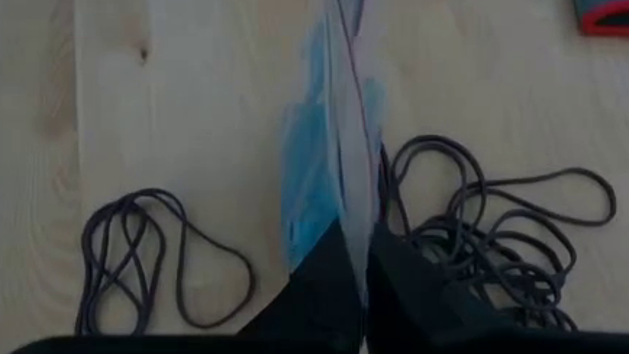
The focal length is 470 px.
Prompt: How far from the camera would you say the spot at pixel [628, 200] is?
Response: About 23.1 centimeters.

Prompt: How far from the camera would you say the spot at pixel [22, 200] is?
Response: About 22.8 centimeters.

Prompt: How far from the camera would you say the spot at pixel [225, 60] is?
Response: About 25.8 centimeters.

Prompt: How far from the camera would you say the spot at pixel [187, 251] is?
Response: About 22.0 centimeters.

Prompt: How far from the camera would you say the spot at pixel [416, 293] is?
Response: About 7.0 centimeters.

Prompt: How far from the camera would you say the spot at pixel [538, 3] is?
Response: About 27.4 centimeters.

